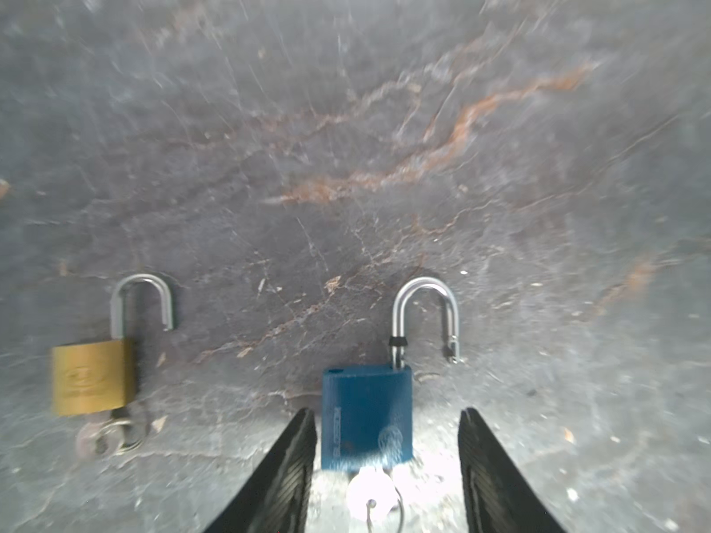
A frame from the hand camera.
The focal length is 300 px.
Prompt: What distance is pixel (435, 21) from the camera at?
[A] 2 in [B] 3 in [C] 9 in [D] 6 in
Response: [D] 6 in

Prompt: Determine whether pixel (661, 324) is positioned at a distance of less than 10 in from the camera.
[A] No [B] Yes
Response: [B] Yes

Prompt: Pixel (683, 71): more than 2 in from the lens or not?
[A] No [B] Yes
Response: [B] Yes

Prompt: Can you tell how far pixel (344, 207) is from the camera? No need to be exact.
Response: 5 in

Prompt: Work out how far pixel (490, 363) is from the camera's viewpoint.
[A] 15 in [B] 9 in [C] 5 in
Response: [C] 5 in

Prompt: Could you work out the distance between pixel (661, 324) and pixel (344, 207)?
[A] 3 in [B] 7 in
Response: [B] 7 in

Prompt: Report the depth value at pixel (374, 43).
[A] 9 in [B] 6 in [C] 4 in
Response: [B] 6 in

